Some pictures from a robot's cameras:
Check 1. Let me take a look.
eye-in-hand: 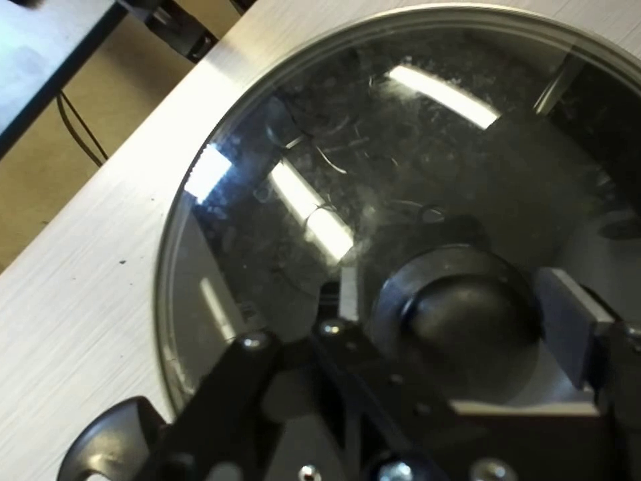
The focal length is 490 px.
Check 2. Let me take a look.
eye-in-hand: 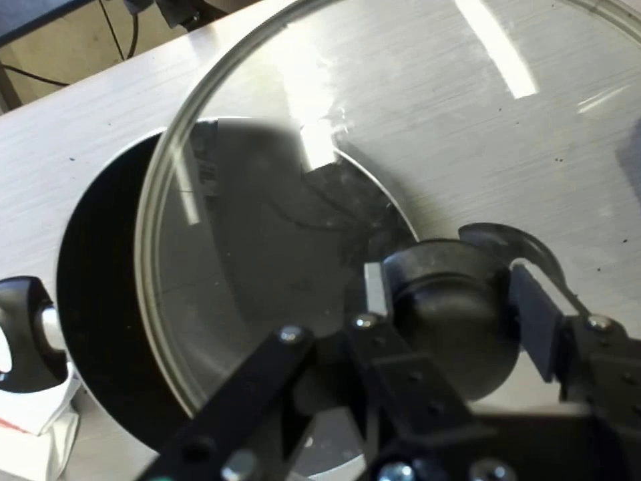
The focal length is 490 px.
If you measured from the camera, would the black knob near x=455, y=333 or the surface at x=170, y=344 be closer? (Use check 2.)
The black knob near x=455, y=333
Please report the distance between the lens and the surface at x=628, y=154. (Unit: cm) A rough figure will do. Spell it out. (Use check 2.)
Thirty-four centimetres
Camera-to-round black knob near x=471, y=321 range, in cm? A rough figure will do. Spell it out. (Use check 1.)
Fifteen centimetres
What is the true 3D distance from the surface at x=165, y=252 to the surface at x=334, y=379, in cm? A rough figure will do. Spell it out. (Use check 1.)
Twelve centimetres
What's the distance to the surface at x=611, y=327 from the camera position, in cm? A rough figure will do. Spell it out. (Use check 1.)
Twelve centimetres
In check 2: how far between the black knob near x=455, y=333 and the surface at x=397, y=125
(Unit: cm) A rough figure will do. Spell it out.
Twenty-five centimetres
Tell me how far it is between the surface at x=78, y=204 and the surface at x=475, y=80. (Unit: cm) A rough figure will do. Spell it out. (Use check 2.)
Twenty-eight centimetres
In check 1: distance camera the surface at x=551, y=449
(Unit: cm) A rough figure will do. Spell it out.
Eight centimetres
